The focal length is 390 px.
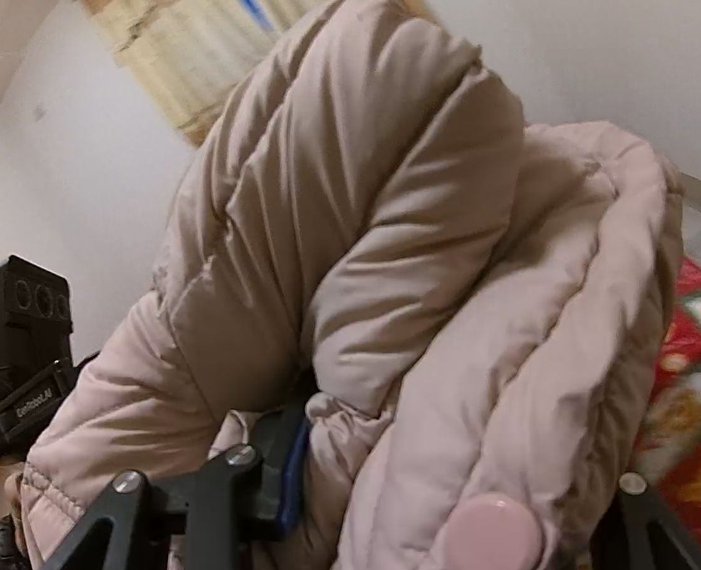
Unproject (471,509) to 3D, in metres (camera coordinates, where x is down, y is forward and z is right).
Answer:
(0.037, 0.053, 0.019)

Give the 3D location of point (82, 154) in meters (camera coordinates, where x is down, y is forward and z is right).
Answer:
(-0.701, 1.648, -1.472)

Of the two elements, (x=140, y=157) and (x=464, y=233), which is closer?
(x=464, y=233)

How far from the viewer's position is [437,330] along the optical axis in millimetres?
82

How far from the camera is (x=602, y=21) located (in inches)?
33.58

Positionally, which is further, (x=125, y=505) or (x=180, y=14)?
(x=180, y=14)

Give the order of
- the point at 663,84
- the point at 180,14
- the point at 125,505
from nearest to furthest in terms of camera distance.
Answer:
the point at 125,505 → the point at 663,84 → the point at 180,14

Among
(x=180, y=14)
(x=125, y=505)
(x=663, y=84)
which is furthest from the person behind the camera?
(x=180, y=14)

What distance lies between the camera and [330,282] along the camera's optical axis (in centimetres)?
8.8

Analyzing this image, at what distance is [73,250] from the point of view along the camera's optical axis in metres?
1.84

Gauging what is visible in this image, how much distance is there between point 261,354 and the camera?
0.10m

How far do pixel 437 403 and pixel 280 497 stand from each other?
3.8 centimetres

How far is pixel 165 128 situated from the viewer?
1.59m

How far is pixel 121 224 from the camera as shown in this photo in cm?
180.4

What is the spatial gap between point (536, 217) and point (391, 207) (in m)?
0.03

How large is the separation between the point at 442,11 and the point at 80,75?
1841mm

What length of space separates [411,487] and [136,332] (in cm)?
9.6

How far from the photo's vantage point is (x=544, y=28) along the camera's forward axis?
1.20 metres

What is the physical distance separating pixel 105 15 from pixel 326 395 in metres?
2.20

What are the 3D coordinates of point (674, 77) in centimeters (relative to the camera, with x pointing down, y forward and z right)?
(-63.2, 72.2, 95.9)

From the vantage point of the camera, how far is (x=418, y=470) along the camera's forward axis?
0.205 feet

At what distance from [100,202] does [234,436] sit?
7.158ft

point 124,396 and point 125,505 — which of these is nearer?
point 125,505
